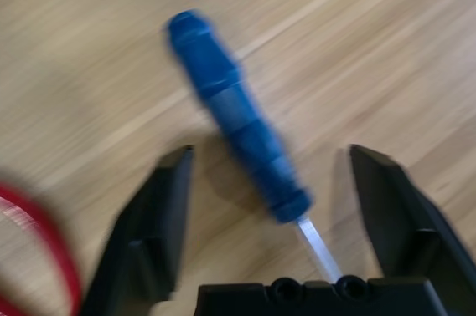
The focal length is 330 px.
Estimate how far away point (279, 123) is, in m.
0.14
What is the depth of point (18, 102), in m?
0.12
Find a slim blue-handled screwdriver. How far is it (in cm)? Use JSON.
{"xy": [240, 126], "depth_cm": 10.9}
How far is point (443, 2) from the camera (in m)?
0.14
